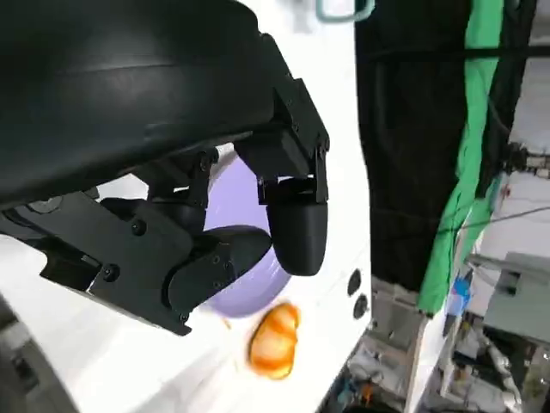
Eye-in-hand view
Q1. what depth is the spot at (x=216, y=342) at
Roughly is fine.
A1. 40 cm.

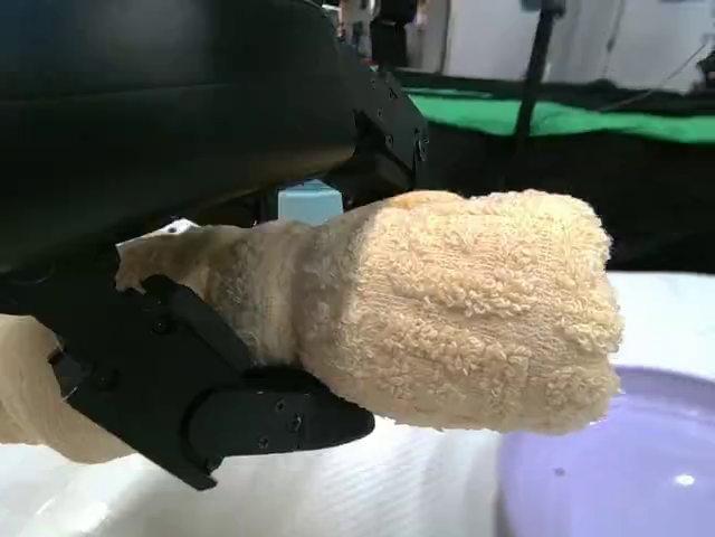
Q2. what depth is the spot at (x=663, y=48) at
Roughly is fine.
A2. 131 cm.

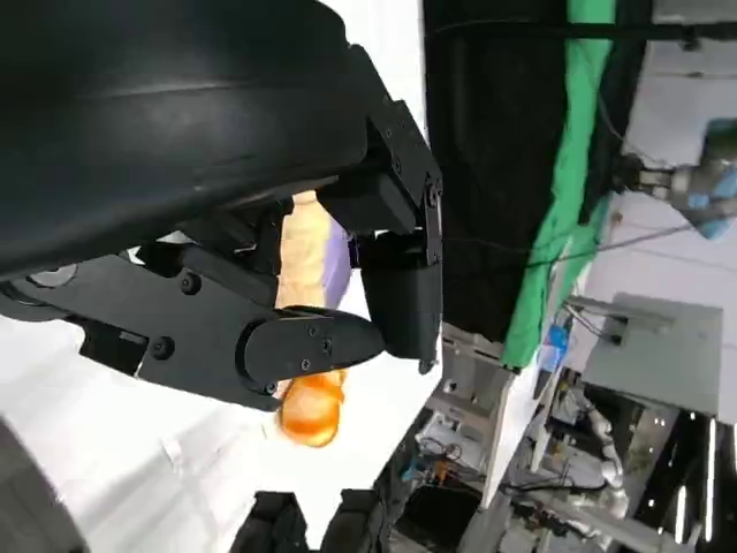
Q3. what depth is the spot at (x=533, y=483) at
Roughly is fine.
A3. 235 cm.

